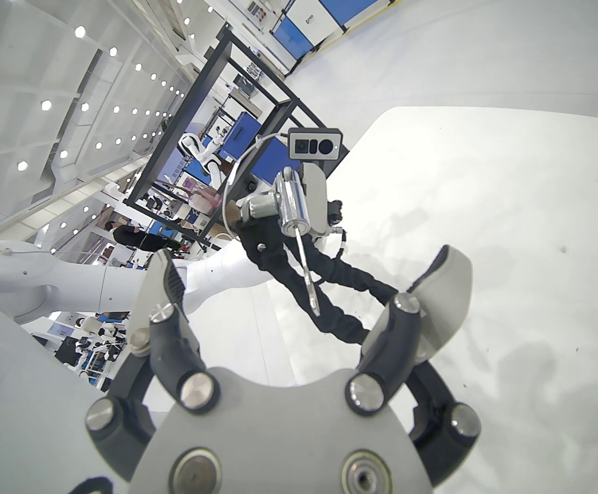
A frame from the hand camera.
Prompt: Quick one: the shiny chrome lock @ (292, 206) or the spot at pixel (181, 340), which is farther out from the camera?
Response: shiny chrome lock @ (292, 206)

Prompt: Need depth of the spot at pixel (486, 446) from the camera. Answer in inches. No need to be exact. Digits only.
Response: 8

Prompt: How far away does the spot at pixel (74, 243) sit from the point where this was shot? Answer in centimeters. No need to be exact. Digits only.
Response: 509

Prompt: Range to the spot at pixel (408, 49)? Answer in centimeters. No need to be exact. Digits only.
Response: 213

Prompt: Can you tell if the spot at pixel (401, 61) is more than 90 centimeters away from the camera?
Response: Yes.

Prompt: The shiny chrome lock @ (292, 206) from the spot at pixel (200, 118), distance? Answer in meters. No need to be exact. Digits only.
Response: 5.69

